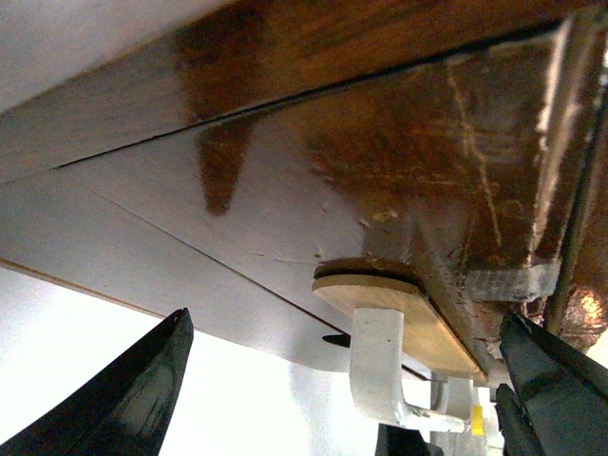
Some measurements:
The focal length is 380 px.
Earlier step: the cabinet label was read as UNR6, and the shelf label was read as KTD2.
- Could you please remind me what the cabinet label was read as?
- The cabinet label was read as UNR6.
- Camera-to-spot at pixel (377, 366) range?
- 0.103 meters
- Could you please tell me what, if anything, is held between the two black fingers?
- The black fingers don't appear to be holding anything.
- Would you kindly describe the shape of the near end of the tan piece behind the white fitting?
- Rounded
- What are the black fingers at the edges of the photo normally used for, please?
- Gripping objects
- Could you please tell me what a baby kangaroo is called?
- A joey
